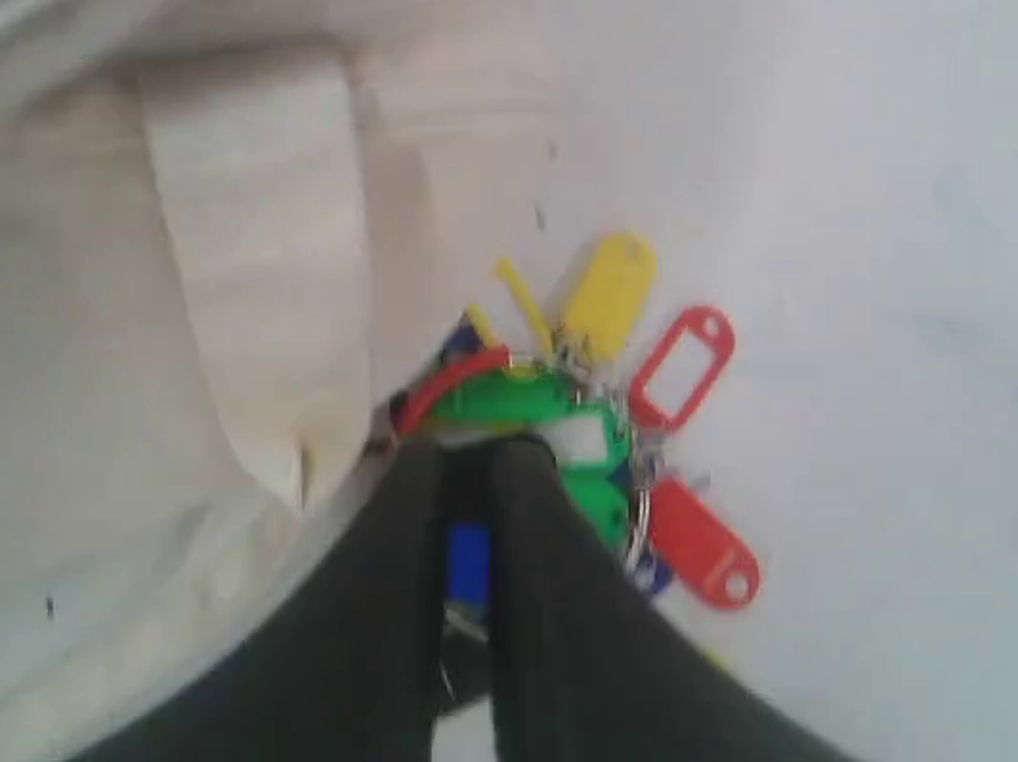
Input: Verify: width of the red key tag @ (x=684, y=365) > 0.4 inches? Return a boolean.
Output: true
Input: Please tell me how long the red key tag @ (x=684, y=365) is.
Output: 5.1 centimetres
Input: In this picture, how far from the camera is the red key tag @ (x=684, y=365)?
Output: 33.8 centimetres
